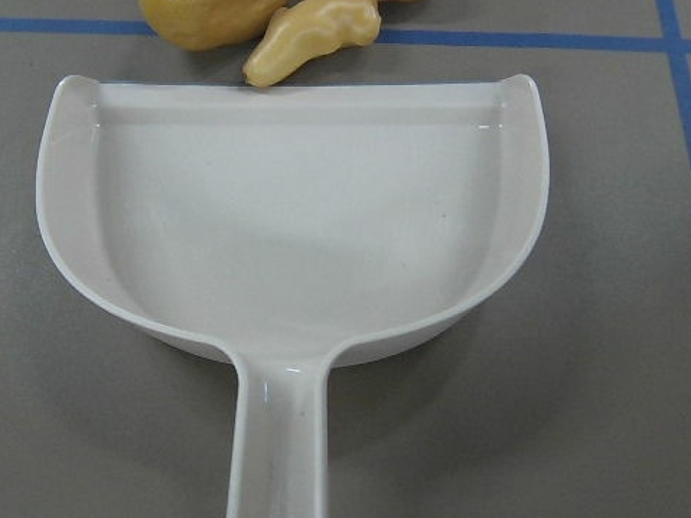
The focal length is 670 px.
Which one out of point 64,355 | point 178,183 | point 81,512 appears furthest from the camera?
point 178,183

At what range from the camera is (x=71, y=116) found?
1.072 feet

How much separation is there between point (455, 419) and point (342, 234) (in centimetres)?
9.9

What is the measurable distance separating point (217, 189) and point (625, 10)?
0.250 m

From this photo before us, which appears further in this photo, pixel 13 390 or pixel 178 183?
pixel 178 183

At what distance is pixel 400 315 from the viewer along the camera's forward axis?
0.306 m

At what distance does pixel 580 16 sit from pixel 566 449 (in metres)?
0.239

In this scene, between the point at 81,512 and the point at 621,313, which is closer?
the point at 81,512

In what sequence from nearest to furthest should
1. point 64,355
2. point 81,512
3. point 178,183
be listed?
point 81,512, point 64,355, point 178,183

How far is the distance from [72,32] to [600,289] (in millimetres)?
310

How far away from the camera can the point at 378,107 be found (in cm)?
35.0

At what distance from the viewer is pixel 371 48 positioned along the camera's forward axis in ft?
1.215

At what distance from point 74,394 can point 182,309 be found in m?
0.059

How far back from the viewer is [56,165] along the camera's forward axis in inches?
11.85

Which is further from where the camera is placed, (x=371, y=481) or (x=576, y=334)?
(x=576, y=334)

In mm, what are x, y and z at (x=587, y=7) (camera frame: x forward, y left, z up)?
(383, -136, 141)

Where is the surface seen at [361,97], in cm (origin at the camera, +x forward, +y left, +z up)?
(35.3, -0.8, 8.5)

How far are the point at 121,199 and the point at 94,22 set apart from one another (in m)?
0.118

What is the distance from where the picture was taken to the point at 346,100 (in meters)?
0.352

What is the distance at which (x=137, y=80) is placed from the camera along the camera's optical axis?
0.359 metres

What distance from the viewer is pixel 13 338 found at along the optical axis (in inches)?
11.76

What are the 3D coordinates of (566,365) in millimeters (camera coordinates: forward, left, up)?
(300, -97, -47)

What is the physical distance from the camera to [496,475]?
0.920ft
